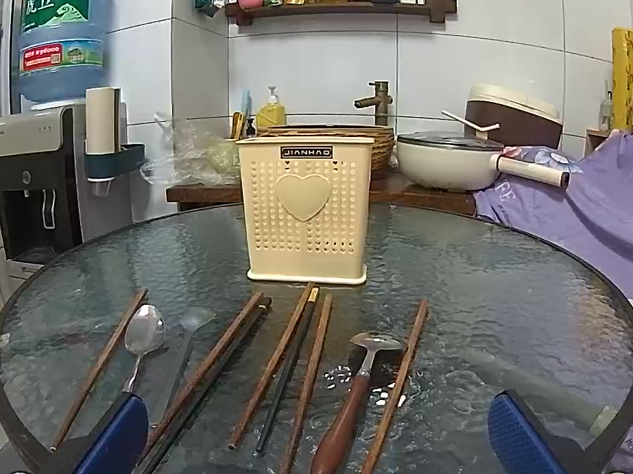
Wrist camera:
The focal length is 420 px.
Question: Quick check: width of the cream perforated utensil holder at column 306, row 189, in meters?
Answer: The cream perforated utensil holder at column 306, row 189: about 0.133 m.

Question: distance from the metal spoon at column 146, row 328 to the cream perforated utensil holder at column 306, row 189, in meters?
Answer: My estimate is 0.211 m.

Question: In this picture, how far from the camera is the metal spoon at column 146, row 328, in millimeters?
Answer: It's roughly 337 mm from the lens.

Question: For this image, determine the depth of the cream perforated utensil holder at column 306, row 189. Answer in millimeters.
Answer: 430 mm from the camera.

